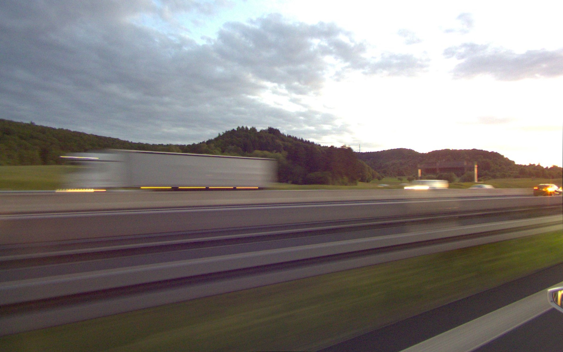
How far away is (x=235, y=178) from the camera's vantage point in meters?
28.0

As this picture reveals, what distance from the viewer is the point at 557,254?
19.5 feet

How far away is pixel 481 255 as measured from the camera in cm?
545

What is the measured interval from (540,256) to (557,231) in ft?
9.27

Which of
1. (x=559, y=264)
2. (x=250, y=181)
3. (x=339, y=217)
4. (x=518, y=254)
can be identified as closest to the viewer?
(x=339, y=217)

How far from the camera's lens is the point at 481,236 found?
4.84m

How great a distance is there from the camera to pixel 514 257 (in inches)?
217

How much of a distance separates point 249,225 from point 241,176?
25623 mm

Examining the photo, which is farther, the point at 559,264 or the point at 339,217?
the point at 559,264

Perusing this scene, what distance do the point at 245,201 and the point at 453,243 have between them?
15683 mm

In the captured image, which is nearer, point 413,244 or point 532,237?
point 413,244

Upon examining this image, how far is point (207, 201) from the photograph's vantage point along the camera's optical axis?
1810cm

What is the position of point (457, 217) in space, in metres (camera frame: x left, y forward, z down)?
(-5.49, 9.12, 1.19)

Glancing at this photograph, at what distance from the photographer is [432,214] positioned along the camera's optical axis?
4903 millimetres

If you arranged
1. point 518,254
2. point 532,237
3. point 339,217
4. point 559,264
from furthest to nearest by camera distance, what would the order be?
point 532,237
point 518,254
point 559,264
point 339,217

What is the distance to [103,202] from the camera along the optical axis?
15349 millimetres

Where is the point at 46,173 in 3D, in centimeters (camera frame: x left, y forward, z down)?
(5136, 6259, -97)

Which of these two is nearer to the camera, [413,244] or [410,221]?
[413,244]

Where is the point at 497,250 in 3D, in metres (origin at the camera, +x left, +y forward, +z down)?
(-4.00, 5.41, 1.31)

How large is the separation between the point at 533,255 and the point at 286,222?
18.0 ft

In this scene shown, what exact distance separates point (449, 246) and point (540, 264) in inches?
96.4

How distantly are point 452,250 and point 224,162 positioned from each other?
2392cm

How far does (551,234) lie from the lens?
24.6 ft
